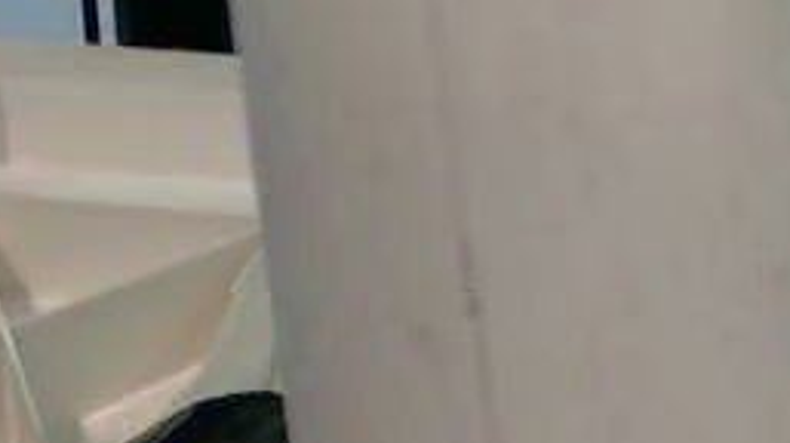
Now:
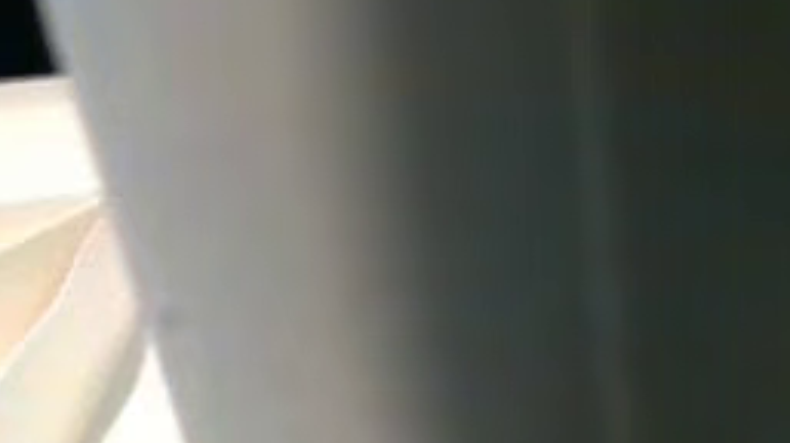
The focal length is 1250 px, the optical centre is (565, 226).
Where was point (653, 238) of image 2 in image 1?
out of view
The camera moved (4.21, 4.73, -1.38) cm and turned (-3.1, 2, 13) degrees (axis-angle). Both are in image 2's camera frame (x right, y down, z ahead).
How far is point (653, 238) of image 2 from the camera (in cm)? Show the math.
In image 1: out of view, so can't triangulate
Depth by eye ≈ 4.8 cm
